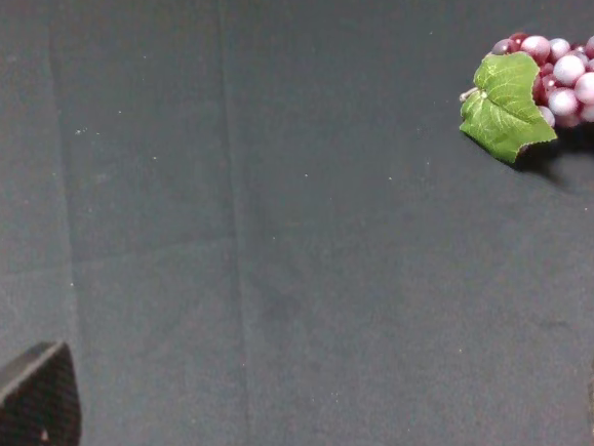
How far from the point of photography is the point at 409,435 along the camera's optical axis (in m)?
0.322

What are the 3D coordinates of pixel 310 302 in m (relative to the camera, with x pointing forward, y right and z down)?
(0.360, 0.008, 0.046)

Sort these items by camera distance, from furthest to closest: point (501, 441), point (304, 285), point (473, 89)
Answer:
point (473, 89) > point (304, 285) > point (501, 441)

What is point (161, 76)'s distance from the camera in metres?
0.448

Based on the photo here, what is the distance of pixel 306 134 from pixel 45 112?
0.178 m

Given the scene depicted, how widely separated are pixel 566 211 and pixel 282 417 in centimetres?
21.7

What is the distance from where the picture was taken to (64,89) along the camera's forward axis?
44.1 centimetres

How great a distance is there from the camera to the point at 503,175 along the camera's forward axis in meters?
0.404

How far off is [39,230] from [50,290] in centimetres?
4.3

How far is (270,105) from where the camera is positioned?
435 millimetres

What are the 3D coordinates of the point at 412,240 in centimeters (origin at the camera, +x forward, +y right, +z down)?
(38.1, 7.1, 1.1)

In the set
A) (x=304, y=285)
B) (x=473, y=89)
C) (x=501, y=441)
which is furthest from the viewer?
(x=473, y=89)

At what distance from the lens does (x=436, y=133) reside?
42.2cm

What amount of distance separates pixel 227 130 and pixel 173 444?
8.05 inches

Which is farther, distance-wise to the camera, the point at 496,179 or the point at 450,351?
the point at 496,179

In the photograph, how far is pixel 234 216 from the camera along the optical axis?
389mm

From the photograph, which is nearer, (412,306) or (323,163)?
(412,306)

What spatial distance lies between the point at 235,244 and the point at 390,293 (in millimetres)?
98

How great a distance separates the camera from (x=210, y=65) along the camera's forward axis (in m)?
0.454

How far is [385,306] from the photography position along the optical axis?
35.9cm

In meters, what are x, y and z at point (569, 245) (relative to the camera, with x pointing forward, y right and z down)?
(0.378, 0.166, 0.014)

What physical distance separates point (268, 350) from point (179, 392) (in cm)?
5.2
